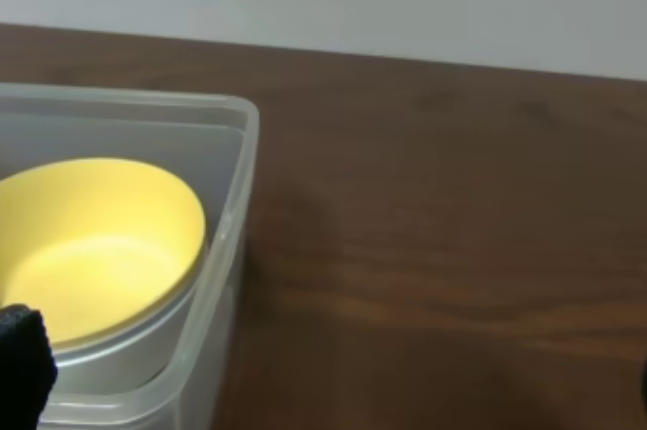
The container at (233,210), relative to the gripper: left side or right side? left
how much further forward from fingertips to the container at (233,210) around 5.7 in
